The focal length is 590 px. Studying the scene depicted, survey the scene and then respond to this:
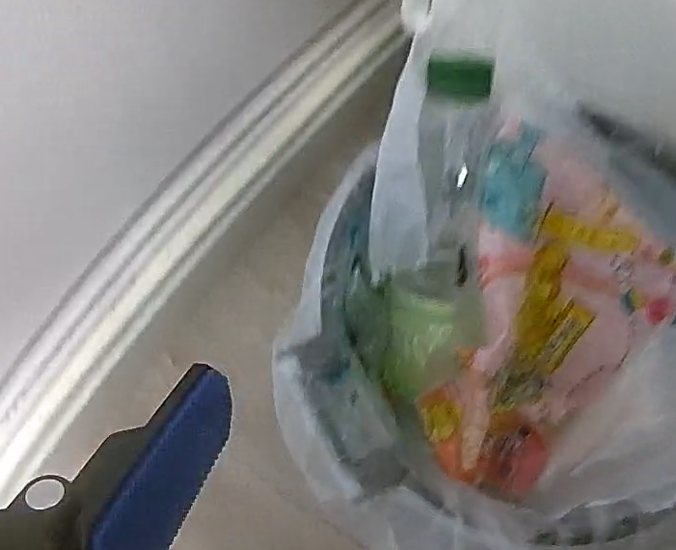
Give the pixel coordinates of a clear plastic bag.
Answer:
(572, 548)

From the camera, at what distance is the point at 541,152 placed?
0.955 feet

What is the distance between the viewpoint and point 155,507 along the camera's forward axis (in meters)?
0.085

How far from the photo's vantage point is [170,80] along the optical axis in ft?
1.389

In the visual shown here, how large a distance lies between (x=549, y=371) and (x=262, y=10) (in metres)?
0.366

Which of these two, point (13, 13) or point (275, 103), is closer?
point (13, 13)

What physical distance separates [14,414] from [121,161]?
23.5 centimetres

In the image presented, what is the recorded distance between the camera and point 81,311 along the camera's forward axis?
1.570 feet

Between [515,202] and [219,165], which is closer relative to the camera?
[515,202]

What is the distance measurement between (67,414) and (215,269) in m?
0.204

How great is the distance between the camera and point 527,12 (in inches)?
12.48

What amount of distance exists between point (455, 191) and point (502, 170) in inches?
1.12

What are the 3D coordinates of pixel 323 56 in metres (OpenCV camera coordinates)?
(-0.020, -0.216, 0.567)

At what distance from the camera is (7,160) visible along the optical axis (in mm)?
323

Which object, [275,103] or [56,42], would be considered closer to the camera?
[56,42]

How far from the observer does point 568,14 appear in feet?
0.973

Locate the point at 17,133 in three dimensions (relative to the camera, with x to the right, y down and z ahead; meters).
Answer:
(-0.200, -0.077, 0.319)

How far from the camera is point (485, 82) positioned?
0.256m

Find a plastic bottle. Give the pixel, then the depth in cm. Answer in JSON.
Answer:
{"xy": [451, 143], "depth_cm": 26.3}
